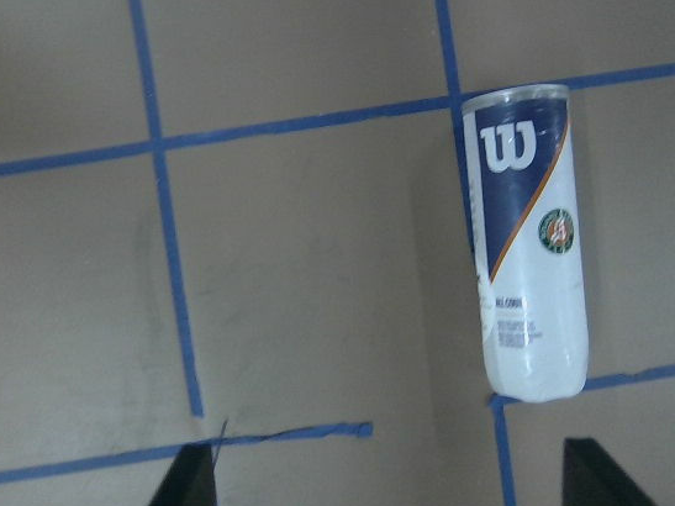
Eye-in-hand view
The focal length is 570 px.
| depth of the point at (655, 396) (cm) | 46.7 |
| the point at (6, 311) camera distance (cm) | 45.4 |
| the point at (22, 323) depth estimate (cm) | 45.5 |
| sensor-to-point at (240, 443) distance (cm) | 46.1 |
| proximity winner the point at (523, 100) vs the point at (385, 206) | point at (523, 100) |
